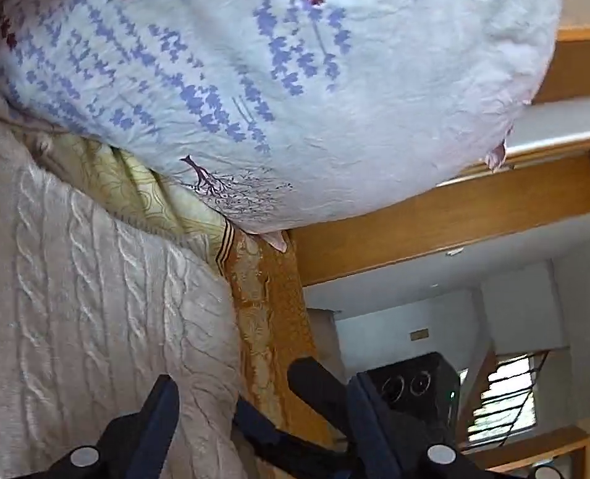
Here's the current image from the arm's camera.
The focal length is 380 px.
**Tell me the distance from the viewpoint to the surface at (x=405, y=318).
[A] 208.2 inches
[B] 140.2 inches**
B

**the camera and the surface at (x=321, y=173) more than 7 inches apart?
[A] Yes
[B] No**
A

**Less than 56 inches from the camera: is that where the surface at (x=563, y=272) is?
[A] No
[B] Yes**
A

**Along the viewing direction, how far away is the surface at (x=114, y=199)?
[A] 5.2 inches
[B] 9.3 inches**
B

